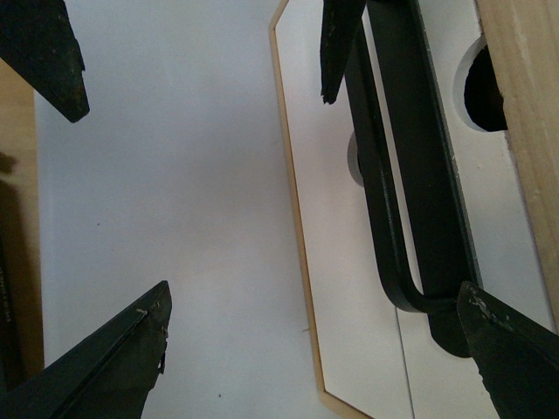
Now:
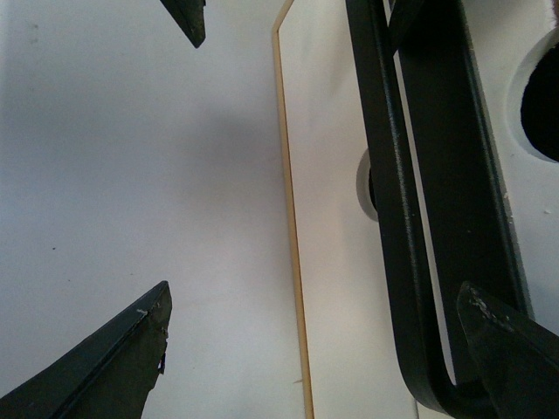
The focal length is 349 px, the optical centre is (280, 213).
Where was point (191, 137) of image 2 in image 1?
[204, 126]
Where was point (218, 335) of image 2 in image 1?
[237, 294]
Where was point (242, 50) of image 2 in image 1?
[243, 46]
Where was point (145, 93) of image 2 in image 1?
[162, 90]
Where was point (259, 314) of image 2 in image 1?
[270, 276]
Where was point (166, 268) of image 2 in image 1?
[190, 239]
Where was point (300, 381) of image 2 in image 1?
[307, 330]
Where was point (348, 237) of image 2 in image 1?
[343, 203]
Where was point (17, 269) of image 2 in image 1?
[69, 242]
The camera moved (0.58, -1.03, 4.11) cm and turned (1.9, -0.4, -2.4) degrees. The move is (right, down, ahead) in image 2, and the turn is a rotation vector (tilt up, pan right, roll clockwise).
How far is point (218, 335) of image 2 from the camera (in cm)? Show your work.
In image 1: (237, 294)
Lens distortion: small
Corrected for the turn = (237, 294) rotated by (-1.9, 0.4, 2.4) degrees = (236, 304)
Shift in y = 304 - 335 = -31 px
Pixels from centre = 304 - 213 = 91 px
Depth = (focal length · move down - pixels from centre · move ahead) / shift = (349 · (-1.03) - 91 · 4.11) / (-31) = (-359.47 - 374.01) / (-31) = -733.48 / (-31) = 23.7 cm
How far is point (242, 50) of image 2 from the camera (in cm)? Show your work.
In image 1: (243, 46)
Lens distortion: small
Corrected for the turn = (243, 46) rotated by (-1.9, 0.4, 2.4) degrees = (253, 59)
Shift in x = 253 - 242 = 11 px
Pixels from centre = 253 - 280 = -27 px
Depth = (focal length · move right - pixels from centre · move ahead) / shift = (349 · 0.58 - (-27) · 4.11) / 11 = (202.42 - (-110.97)) / 11 = 313.39 / 11 = 28.5 cm
